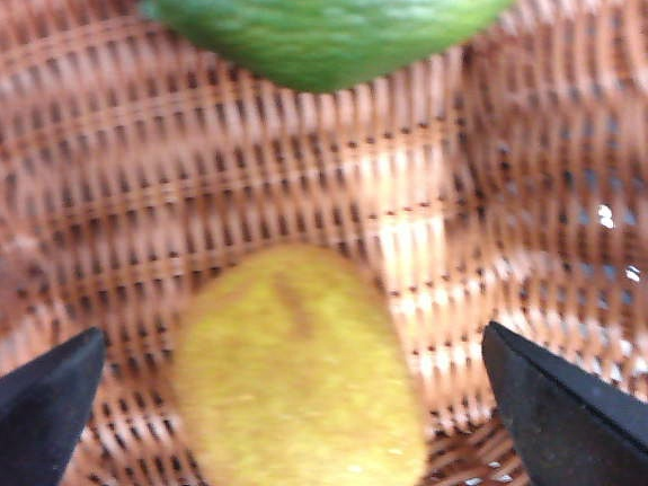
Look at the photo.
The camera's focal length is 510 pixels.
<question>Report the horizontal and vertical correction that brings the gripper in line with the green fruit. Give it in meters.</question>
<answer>That's 0.006 m to the right and 0.075 m up.</answer>
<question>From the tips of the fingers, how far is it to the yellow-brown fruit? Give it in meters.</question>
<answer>Estimated at 0.018 m.</answer>
